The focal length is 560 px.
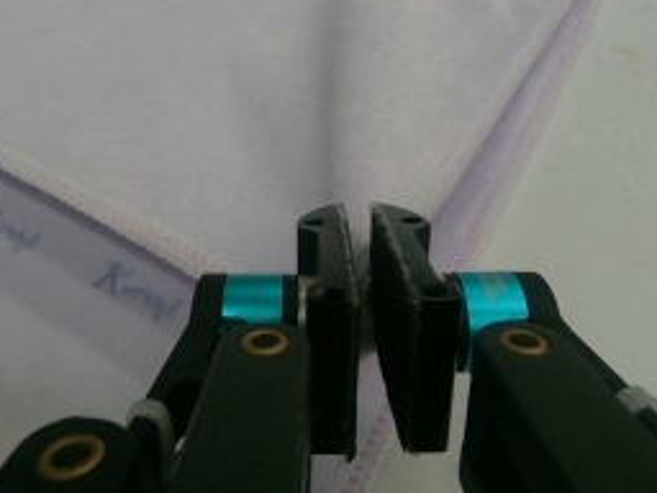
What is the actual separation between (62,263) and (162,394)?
103mm

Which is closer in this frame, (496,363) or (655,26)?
(496,363)

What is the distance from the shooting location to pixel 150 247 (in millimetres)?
145

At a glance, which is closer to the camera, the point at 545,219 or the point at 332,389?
the point at 332,389

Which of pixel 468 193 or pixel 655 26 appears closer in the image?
pixel 468 193

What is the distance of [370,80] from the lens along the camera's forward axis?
0.587 feet

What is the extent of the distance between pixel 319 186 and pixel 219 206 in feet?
0.10

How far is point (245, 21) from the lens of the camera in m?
0.20

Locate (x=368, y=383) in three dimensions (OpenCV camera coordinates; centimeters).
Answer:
(0.7, 2.6, 10.9)

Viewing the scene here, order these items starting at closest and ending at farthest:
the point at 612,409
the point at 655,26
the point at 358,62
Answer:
the point at 612,409
the point at 358,62
the point at 655,26

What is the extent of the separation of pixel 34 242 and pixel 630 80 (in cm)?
20.4

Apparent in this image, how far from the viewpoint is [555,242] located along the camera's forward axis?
0.523ft

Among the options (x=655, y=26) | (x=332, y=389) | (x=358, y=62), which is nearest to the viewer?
(x=332, y=389)

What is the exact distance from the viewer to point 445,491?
0.400ft

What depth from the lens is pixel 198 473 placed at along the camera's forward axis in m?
0.05

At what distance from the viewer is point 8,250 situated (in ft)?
0.52

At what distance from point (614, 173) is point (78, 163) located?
16.6 cm

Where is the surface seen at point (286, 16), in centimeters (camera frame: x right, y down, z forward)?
(-1.6, -8.5, 20.3)

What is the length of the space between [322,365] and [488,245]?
9.2 cm

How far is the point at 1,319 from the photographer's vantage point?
0.14m

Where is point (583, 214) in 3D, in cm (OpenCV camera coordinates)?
(7.4, -0.9, 16.5)

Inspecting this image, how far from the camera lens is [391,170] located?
15.9 centimetres

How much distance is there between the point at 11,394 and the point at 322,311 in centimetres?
8.3
